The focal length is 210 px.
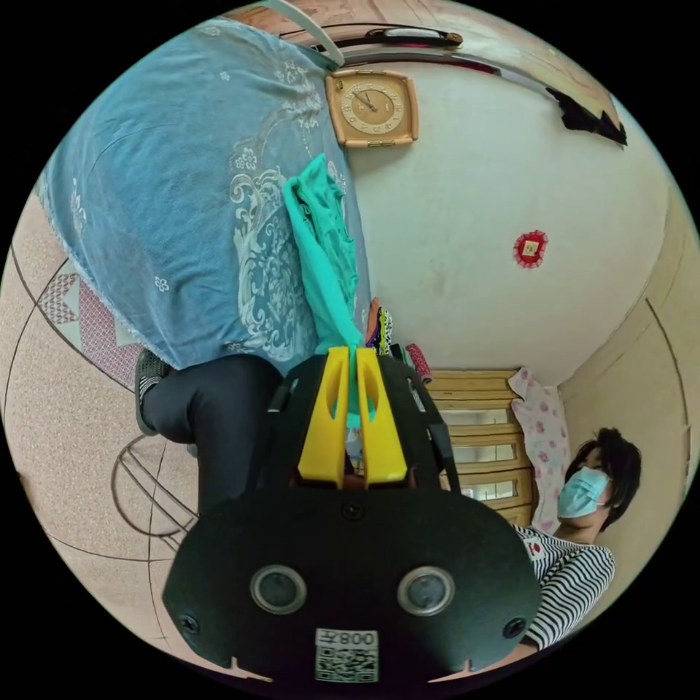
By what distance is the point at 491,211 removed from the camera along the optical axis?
4.493ft

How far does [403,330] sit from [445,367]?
1.38 metres

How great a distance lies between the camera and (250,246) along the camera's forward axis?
1.425 ft

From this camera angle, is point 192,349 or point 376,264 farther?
point 376,264

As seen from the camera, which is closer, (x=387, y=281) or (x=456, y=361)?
(x=387, y=281)

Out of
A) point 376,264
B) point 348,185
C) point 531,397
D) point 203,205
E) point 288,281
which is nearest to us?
point 203,205

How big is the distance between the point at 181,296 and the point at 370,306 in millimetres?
2214

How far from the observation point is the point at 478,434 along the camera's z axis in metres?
2.96

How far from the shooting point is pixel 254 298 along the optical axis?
46.3 cm

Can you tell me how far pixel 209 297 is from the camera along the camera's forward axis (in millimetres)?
363

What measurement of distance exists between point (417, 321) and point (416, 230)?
1.34 metres

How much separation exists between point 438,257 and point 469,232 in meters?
0.43

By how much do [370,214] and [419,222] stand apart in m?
0.47

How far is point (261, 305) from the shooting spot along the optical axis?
49.2 centimetres

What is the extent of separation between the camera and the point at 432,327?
286.4cm

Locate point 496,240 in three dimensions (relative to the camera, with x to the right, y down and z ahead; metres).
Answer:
(1.465, -1.191, 1.603)

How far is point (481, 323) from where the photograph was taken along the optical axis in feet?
8.59

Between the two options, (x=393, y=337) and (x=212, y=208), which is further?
(x=393, y=337)

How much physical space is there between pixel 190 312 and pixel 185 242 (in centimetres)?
16.8

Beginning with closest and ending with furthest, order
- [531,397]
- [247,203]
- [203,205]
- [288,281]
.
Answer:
[203,205]
[247,203]
[288,281]
[531,397]

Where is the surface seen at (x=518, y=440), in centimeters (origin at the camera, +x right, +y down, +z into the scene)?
(282.5, 143.3, 267.0)

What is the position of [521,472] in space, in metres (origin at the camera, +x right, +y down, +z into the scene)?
(2.809, 1.917, 2.397)

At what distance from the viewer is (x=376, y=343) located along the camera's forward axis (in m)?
2.15
